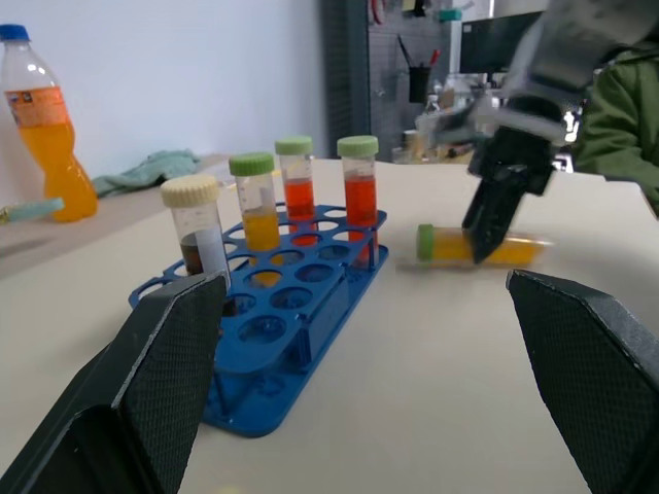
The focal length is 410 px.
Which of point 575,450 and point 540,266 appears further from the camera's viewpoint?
point 540,266

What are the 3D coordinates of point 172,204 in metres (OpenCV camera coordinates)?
(-0.093, -0.026, 0.241)

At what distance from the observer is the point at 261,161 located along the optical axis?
0.30 m

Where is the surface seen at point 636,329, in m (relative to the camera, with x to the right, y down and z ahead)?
(0.051, 0.014, 0.066)

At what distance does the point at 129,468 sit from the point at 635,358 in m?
0.08

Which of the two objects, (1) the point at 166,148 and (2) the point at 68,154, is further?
(1) the point at 166,148

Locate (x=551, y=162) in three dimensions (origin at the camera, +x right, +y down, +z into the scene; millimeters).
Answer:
(177, -68, 319)

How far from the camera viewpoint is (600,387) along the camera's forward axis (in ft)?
0.22

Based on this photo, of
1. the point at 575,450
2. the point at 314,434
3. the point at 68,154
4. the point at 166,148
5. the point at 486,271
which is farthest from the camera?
the point at 166,148

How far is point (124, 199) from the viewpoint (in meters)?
0.66

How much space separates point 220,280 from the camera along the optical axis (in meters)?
0.10

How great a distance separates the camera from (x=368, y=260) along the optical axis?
366 mm

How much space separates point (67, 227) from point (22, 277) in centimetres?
14.7

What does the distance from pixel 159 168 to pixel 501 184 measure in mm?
591

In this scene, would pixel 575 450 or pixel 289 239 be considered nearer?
pixel 575 450

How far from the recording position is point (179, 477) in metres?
0.07

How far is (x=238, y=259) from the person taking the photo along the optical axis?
32.7cm

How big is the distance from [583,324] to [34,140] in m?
0.65

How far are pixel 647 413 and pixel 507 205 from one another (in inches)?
11.80

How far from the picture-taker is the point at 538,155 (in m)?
0.32

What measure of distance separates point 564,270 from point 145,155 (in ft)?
2.38

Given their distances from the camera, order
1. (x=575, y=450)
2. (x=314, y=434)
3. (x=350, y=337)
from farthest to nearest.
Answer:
(x=350, y=337) > (x=314, y=434) > (x=575, y=450)

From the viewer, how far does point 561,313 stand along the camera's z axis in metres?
0.08
